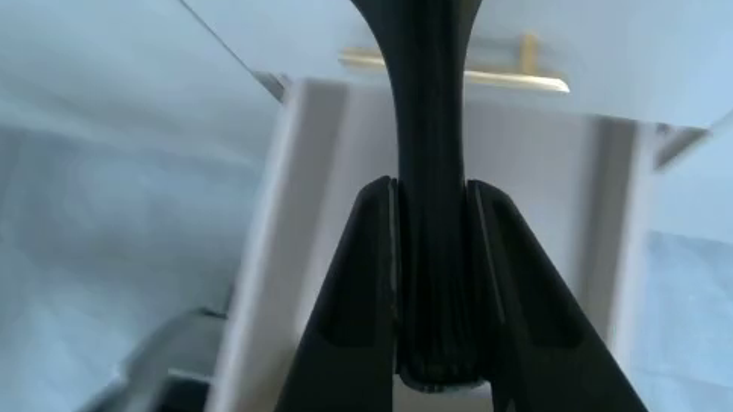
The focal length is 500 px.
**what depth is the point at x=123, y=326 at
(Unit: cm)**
It's about 104.3 centimetres away.

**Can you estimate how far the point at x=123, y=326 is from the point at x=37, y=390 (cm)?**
approx 23.8 centimetres

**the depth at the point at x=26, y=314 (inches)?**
43.3 inches from the camera.

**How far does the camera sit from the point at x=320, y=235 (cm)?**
Approximately 61.1 centimetres.

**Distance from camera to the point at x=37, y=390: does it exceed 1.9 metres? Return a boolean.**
false

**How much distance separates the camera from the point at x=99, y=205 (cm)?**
The depth is 109.5 centimetres.

